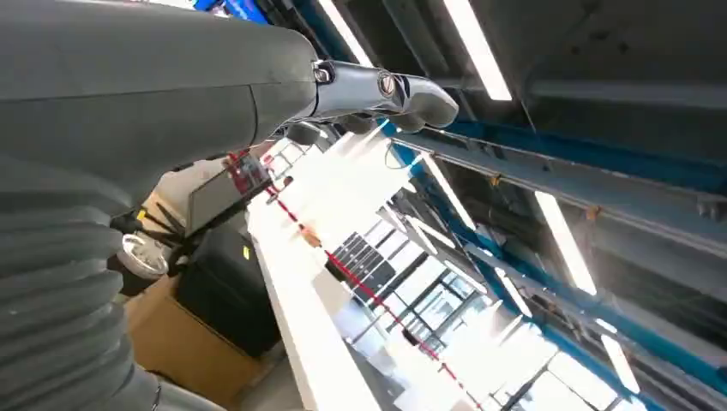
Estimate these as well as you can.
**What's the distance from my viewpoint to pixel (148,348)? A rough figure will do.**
60 centimeters

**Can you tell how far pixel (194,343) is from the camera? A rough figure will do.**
62 centimeters

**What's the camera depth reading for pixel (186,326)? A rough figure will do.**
61 centimeters

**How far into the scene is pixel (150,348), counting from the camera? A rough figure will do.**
60 centimeters

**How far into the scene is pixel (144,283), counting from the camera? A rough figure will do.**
57 centimeters

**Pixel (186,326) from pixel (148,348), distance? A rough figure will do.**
7 centimeters

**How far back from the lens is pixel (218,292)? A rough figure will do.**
62 centimeters

